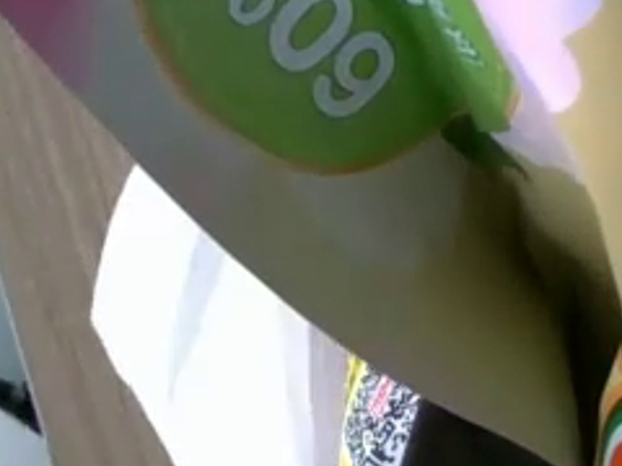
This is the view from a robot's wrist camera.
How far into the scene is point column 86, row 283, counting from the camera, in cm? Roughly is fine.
Approx. 32 cm
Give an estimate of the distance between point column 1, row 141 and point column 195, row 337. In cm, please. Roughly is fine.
Approx. 15 cm
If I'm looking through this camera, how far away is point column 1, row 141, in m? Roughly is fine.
Approx. 0.34 m
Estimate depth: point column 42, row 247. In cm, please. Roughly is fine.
Approx. 33 cm
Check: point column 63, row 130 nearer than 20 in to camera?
Yes
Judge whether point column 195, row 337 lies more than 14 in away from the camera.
No
